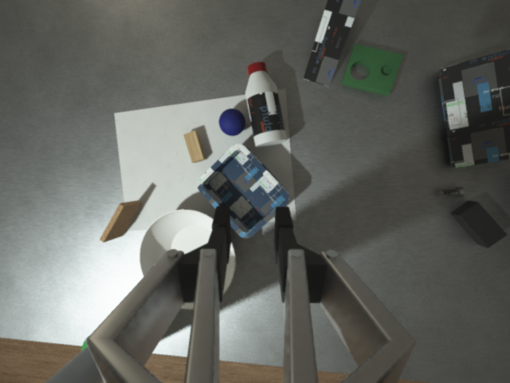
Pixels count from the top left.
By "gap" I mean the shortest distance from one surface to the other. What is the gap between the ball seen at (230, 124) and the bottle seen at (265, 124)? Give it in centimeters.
0.9
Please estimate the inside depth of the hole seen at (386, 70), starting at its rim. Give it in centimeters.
0.5
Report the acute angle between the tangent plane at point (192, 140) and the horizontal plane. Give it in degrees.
1
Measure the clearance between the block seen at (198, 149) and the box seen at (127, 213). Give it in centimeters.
12.5
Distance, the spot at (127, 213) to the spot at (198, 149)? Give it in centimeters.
16.4
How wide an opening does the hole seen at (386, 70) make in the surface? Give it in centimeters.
1.6
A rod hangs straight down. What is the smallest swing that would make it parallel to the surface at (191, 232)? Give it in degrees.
90
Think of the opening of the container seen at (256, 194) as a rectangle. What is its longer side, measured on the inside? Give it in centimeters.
10.6
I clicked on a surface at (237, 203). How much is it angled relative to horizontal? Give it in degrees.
0
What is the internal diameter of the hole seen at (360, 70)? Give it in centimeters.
2.9
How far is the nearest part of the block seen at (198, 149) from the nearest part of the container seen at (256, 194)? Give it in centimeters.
2.5
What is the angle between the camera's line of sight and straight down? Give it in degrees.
9
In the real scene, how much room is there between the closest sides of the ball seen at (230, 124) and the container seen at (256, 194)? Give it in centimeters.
1.8
